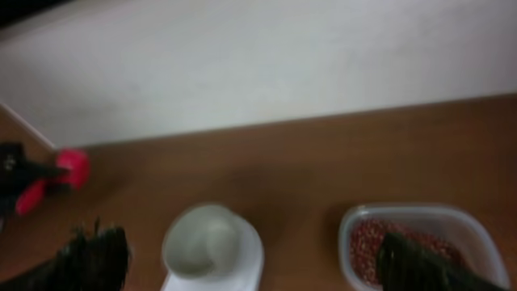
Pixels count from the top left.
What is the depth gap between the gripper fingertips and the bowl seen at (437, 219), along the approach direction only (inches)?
About 7.6 in
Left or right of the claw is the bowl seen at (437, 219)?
Right
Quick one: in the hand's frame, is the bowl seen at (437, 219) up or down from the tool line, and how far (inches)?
6.1 in down
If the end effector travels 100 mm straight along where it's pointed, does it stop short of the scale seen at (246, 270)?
Yes
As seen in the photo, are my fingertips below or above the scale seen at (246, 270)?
Above
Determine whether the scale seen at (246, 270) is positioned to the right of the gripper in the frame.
No
